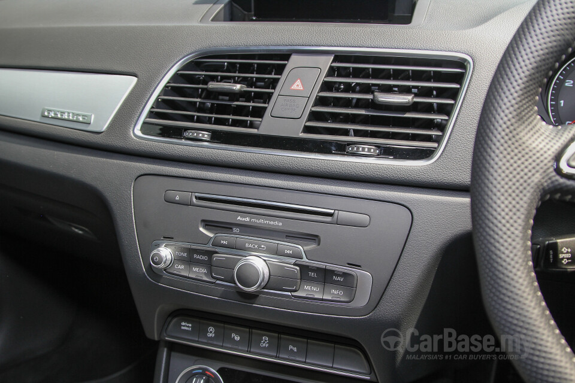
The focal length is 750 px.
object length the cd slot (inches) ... 4.8
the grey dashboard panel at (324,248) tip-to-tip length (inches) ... 8.7
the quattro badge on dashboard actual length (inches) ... 1.9
